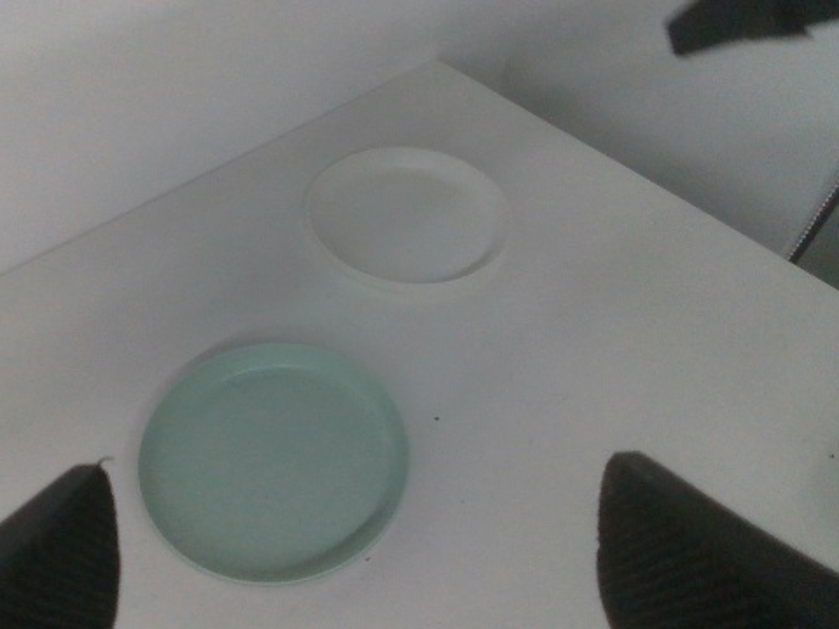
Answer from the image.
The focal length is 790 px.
> For a two-finger grasp, how wide is the white bowl seen at (406, 214)?
roughly 182 mm
> Say the depth of the white bowl seen at (406, 214).
roughly 735 mm
> Measure the straight-line distance from the white bowl seen at (406, 214) to the mint bowl seen at (275, 458).
roughly 284 mm
> More than 300 mm wide: is that true of the mint bowl seen at (275, 458)? True or false?
false
> What's the distance from my viewpoint to the mint bowl seen at (275, 458)?
roughly 560 mm
